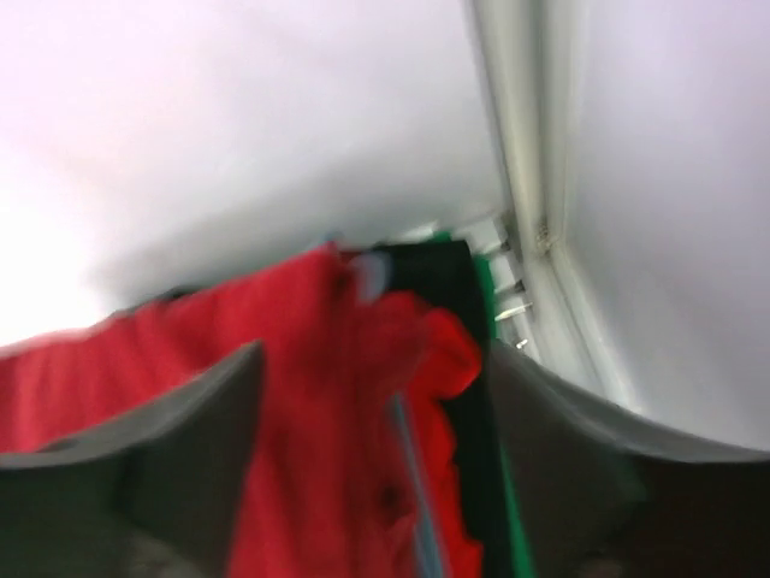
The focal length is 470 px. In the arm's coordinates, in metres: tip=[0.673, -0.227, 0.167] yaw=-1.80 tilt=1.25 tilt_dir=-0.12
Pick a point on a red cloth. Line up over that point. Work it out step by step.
Red cloth: at (327, 502)
Going straight down, the gripper lands at: (419, 383)
Error right in the picture: about -0.029 m
Error up in the picture: about -0.045 m
Picture right, in the arm's axes = (cos(yaw), sin(yaw)) = (cos(-1.80), sin(-1.80)) = (-0.227, -0.974)
Picture up, in the arm's axes = (-sin(yaw), cos(yaw)) = (0.974, -0.227)
Move = error right * picture right + error up * picture up = -0.029 * (-0.227, -0.974) + (-0.045) * (0.974, -0.227) = (-0.037, 0.038) m
Target = tip + move = (0.673, -0.227) + (-0.037, 0.038) = (0.636, -0.189) m
Length of the move = sqrt((-0.037)^2 + 0.038^2) = 0.053 m
Already lined up (within 0.02 m)? 0.053 >= 0.02, so no
